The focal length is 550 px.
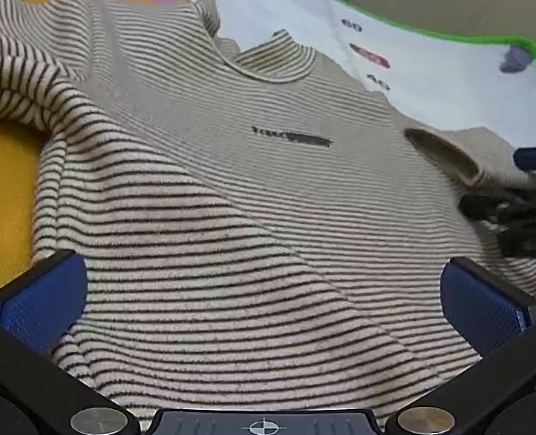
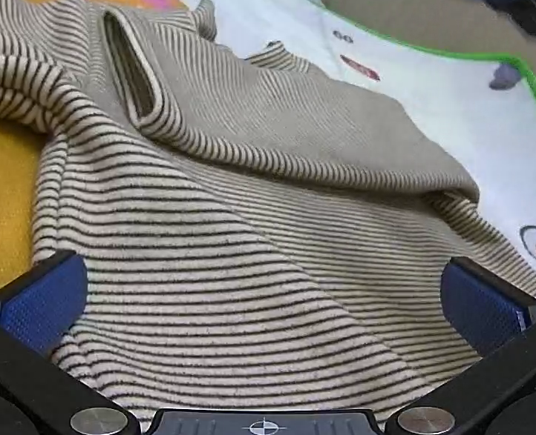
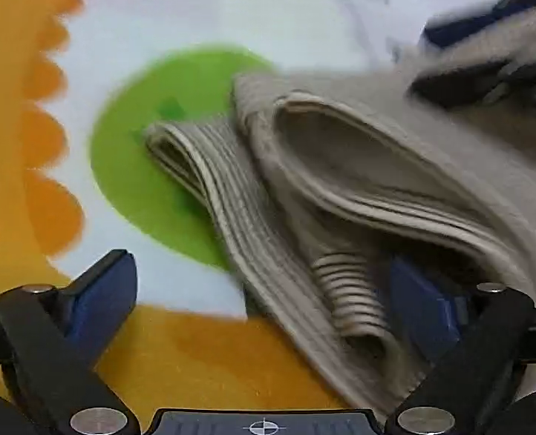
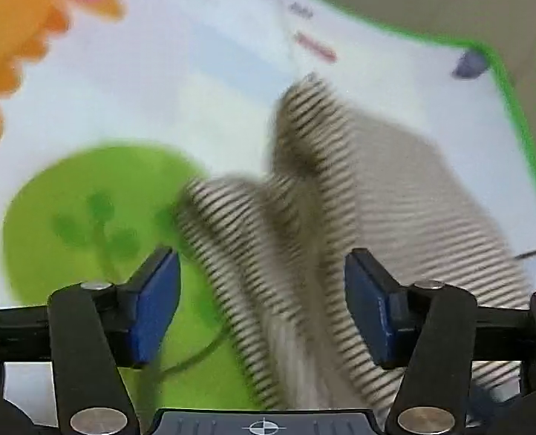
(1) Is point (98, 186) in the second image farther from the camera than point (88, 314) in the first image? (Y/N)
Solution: Y
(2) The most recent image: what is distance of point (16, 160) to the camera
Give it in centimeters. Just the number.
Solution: 21.5
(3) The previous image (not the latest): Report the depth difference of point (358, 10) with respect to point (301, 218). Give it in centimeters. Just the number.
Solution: 23.2
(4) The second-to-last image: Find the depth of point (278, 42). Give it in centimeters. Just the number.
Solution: 33.4
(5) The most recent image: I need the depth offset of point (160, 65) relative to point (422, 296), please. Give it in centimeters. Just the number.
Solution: 25.2
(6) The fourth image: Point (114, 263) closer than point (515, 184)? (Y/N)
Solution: Y
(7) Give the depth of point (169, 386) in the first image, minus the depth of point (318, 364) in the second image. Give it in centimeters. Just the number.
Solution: -3.1
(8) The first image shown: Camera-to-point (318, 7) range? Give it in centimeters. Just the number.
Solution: 71.5
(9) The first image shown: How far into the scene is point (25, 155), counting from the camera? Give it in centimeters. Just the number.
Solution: 18.0
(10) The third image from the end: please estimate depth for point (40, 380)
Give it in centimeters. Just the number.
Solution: 7.2
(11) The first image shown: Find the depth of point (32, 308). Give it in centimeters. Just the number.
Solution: 10.7
